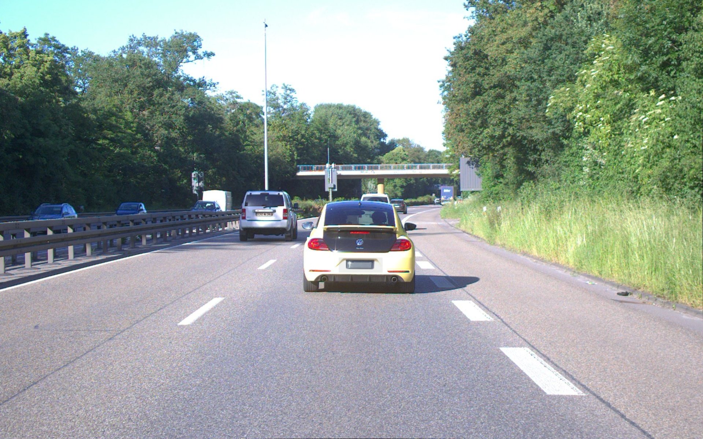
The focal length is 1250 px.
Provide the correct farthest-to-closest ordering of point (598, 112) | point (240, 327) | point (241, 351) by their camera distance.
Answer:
1. point (598, 112)
2. point (240, 327)
3. point (241, 351)

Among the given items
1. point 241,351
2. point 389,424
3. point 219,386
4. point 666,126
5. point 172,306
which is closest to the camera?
point 389,424

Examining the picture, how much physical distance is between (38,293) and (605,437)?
12845mm

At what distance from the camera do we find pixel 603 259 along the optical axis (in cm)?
2455

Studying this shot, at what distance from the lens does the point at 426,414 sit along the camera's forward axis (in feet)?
29.2

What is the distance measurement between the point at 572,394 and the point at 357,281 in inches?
345

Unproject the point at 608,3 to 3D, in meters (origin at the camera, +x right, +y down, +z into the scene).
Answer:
(10.24, -8.29, 49.52)

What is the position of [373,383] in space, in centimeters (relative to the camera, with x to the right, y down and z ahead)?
(20, 138, 1032)

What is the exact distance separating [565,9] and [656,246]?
3560 centimetres

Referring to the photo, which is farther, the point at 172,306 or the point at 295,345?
the point at 172,306

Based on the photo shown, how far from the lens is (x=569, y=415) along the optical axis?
8.96 m

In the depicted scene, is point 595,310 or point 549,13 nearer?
point 595,310

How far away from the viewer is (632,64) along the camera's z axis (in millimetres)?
36186

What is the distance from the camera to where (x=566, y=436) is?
805 centimetres

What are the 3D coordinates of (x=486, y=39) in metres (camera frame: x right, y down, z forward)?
(6.45, -8.21, 59.05)

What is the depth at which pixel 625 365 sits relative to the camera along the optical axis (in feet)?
38.2

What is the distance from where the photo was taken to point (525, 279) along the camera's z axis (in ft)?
77.9

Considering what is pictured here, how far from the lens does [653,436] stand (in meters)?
8.18

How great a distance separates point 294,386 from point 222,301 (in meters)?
7.89

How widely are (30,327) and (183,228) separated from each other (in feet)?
106

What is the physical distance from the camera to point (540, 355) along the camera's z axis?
12.3 m

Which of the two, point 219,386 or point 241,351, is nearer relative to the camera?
point 219,386

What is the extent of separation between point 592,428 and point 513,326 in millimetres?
6556
